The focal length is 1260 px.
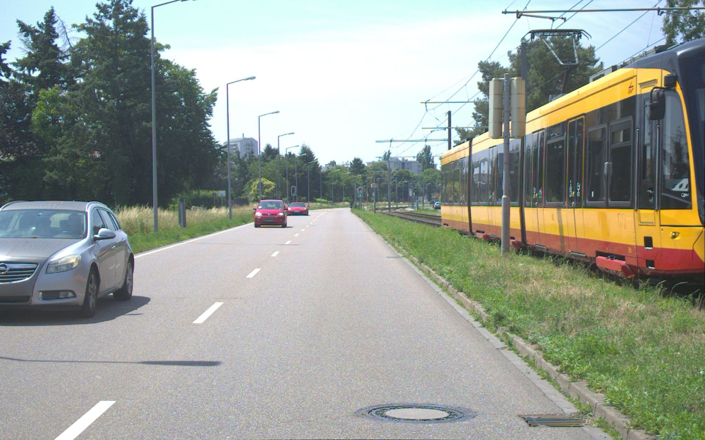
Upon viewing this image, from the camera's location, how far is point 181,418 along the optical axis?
29.1 ft

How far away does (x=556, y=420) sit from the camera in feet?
29.2

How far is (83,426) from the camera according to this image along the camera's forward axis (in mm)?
8549

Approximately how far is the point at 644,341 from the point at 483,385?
5.70 feet

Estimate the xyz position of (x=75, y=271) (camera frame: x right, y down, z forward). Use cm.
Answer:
(-351, 71, 1603)

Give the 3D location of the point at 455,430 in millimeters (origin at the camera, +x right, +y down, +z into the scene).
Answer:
(716, 1450, 8537)

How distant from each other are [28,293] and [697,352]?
29.6 ft

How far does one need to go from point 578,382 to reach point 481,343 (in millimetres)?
3779

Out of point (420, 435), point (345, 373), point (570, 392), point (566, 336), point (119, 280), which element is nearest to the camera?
point (420, 435)

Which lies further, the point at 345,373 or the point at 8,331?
the point at 8,331

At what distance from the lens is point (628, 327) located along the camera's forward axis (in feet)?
41.0

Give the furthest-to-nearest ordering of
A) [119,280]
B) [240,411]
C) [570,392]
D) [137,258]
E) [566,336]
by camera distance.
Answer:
[137,258], [119,280], [566,336], [570,392], [240,411]

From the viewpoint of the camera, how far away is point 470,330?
1498cm

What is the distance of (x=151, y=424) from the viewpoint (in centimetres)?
865

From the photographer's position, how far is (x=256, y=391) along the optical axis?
1017 centimetres

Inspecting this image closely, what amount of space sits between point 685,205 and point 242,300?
6.67m

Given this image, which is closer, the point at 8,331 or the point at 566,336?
the point at 566,336

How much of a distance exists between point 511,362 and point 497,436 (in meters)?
3.83

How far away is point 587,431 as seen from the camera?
28.1 ft

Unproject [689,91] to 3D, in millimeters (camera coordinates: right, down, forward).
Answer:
(4500, -1641, 16677)

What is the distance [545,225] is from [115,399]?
1798 cm

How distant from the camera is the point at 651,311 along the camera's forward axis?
13.8 metres

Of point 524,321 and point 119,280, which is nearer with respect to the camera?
point 524,321
